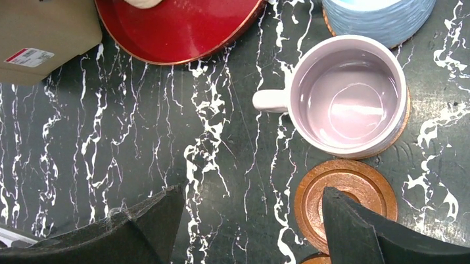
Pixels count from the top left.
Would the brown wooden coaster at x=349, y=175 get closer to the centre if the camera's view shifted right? Yes
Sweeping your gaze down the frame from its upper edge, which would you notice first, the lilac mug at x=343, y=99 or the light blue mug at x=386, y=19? The light blue mug
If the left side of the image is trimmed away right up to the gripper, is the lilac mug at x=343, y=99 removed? No
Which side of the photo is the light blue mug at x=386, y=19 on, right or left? Right
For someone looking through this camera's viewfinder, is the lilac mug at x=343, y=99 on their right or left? Right
